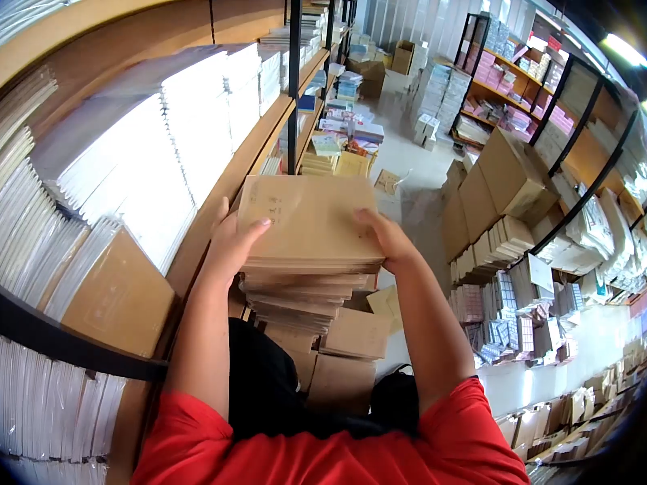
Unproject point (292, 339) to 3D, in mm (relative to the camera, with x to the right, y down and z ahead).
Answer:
(-113, 371, 890)

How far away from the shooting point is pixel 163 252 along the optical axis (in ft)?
1.15

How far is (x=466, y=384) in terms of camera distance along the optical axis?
277 millimetres

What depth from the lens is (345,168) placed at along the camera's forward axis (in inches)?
57.07

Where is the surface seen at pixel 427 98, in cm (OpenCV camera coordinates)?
(100.9, -132.6, 191.0)

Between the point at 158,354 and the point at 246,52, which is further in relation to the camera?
the point at 246,52

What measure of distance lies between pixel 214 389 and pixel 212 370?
0.101ft

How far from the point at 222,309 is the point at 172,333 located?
0.344 ft

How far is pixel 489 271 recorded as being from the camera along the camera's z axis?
1.18 meters

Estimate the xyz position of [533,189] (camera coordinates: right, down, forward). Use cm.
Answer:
(103.7, -23.5, 86.6)

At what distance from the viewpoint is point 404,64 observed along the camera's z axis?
3.07m

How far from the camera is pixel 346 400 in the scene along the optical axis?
863 millimetres

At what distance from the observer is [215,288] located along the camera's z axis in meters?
0.33

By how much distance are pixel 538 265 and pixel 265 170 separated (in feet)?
4.58

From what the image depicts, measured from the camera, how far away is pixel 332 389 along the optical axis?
0.89 m

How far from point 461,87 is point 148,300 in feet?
8.39

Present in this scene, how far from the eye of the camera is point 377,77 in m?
2.28

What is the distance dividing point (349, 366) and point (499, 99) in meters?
2.80

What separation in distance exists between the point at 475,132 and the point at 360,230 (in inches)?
94.34
